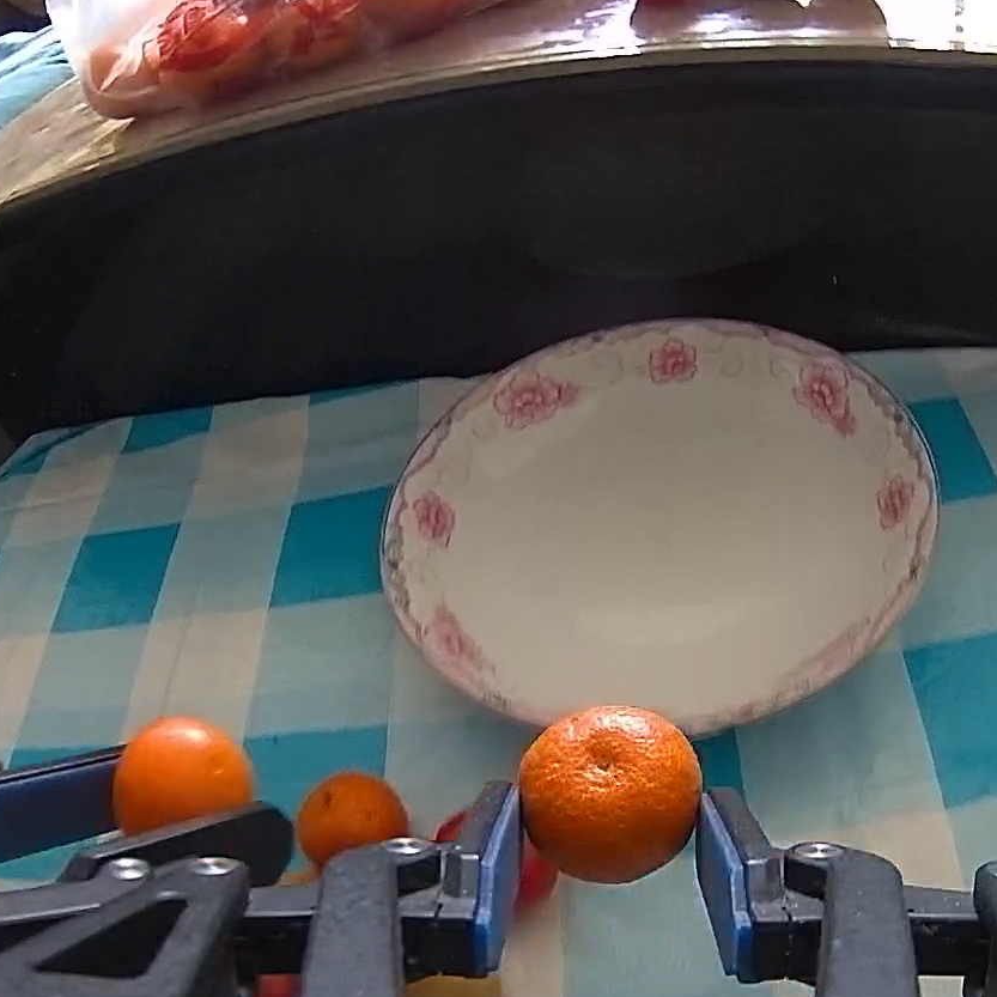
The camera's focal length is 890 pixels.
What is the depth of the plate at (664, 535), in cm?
29.3
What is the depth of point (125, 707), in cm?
30.7
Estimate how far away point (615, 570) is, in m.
0.304
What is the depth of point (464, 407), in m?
0.330
